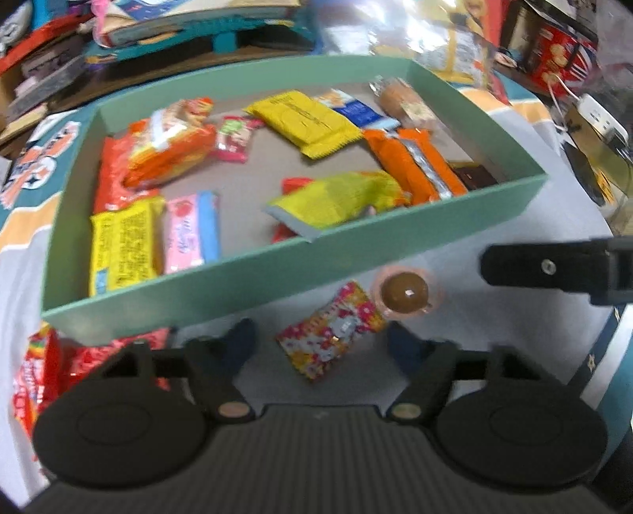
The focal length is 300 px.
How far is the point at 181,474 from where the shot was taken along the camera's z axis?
0.122ft

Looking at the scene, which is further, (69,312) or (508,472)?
(69,312)

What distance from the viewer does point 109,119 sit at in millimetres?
227

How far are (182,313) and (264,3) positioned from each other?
451mm

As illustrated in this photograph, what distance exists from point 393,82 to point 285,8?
0.772 ft

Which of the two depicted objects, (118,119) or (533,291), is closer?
(533,291)

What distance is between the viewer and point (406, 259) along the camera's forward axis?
0.657 feet

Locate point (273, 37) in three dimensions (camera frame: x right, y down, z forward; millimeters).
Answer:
(-83, -392, 423)

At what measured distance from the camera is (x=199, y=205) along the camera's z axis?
0.631ft

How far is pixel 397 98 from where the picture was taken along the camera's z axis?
283mm

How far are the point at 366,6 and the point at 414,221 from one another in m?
0.380

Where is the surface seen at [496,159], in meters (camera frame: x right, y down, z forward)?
(0.179, -0.097, 0.249)

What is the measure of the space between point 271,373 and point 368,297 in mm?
76

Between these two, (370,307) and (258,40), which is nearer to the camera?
(370,307)

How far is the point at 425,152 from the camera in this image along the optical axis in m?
0.233

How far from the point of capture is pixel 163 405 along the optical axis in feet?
0.181

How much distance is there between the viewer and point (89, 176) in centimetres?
18.8

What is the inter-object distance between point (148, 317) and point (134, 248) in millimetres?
53

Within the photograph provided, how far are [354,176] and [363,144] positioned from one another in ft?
0.352

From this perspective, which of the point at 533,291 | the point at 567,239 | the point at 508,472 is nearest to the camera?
the point at 508,472

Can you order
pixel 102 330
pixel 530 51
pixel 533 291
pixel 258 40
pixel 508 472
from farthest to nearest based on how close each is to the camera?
pixel 530 51 → pixel 258 40 → pixel 533 291 → pixel 102 330 → pixel 508 472

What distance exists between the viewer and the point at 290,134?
23.8 cm

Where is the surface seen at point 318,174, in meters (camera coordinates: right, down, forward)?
(-0.001, -0.066, 0.238)
